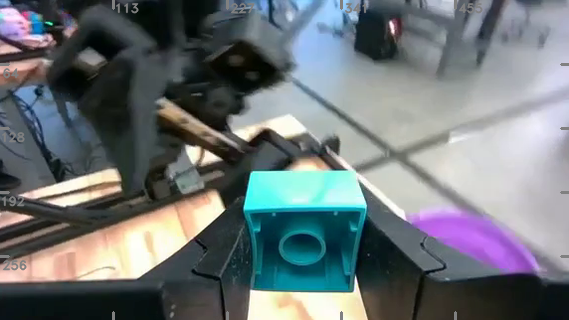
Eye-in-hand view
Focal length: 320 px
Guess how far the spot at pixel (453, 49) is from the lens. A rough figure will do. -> 127 in
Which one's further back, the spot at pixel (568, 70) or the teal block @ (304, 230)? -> the spot at pixel (568, 70)
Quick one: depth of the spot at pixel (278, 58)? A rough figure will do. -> 9 in
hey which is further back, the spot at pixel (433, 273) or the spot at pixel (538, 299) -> the spot at pixel (433, 273)
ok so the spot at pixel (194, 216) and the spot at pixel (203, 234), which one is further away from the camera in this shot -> the spot at pixel (194, 216)
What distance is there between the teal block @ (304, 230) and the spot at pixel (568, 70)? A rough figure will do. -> 187 in
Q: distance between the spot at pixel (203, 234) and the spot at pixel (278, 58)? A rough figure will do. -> 7 in
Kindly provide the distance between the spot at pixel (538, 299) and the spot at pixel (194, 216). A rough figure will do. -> 25 in
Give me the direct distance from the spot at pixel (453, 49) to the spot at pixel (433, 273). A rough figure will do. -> 147 in
